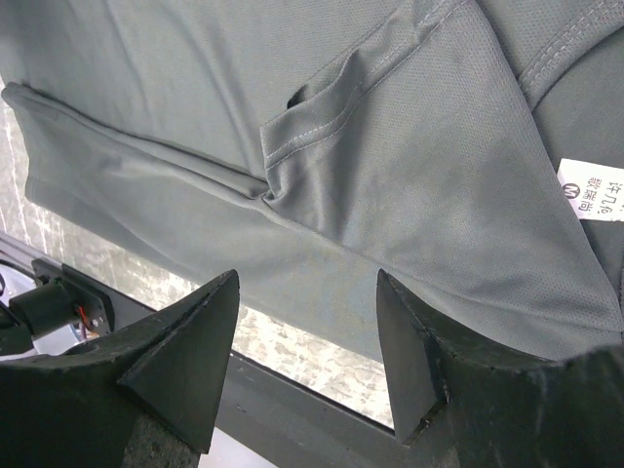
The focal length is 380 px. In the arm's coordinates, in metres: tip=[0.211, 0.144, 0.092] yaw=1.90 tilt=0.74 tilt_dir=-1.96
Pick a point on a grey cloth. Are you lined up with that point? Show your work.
Grey cloth: at (404, 163)
Going straight down, the gripper lands at: (397, 216)
Offset right in the image ≈ 0.001 m
Offset up in the image ≈ 0.029 m
Image right, in the arm's axes = (cos(yaw), sin(yaw)) = (cos(1.90), sin(1.90)) = (-0.323, 0.946)
Image up, in the arm's axes = (-sin(yaw), cos(yaw)) = (-0.946, -0.323)
Move = offset right × image right + offset up × image up = 0.001 × (-0.323, 0.946) + 0.029 × (-0.946, -0.323) = (-0.028, -0.008) m
Goal = tip + move = (0.211, 0.144) + (-0.028, -0.008) = (0.183, 0.136) m
Length of the move = √((-0.028)² + (-0.008)²) = 0.029 m
Lined up (within 0.02 m)? 0.029 ≥ 0.02, so no
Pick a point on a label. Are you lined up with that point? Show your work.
Label: at (592, 185)
Going straight down, the gripper lands at: (397, 216)
Offset right in the image ≈ 0.082 m
Offset up in the image ≈ 0.031 m
Image right, in the arm's axes = (cos(yaw), sin(yaw)) = (cos(1.90), sin(1.90)) = (-0.323, 0.946)
Image up, in the arm's axes = (-sin(yaw), cos(yaw)) = (-0.946, -0.323)
Move = offset right × image right + offset up × image up = 0.082 × (-0.323, 0.946) + 0.031 × (-0.946, -0.323) = (-0.056, 0.068) m
Goal = tip + move = (0.211, 0.144) + (-0.056, 0.068) = (0.155, 0.212) m
Length of the move = √((-0.056)² + 0.068²) = 0.088 m
Lined up (within 0.02 m)? 0.088 ≥ 0.02, so no
